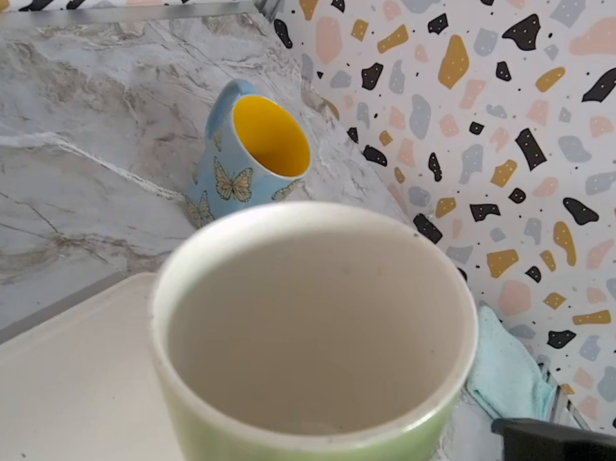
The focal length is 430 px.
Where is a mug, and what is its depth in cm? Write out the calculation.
Position in the image: (253, 121)
Opposite edges: (205, 149), (300, 178)
Size in pixels = √((300 − 205)² + (178 − 149)²) = 99 px
Physical size ≈ 8.8 cm
Distance = focal length × physical size ÷ size in pixels = 430 × 8.8 ÷ 99 = 38.2 cm
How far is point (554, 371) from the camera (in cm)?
74.8
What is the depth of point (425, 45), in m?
0.637
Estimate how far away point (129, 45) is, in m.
0.489
